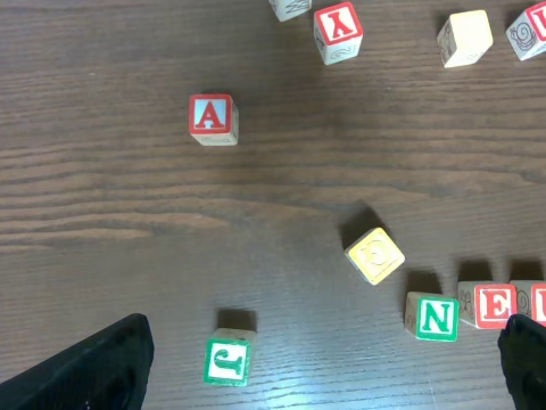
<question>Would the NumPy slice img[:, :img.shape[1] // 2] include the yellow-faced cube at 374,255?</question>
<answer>no</answer>
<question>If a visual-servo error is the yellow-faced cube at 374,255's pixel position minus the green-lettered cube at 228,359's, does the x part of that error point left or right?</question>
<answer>right</answer>
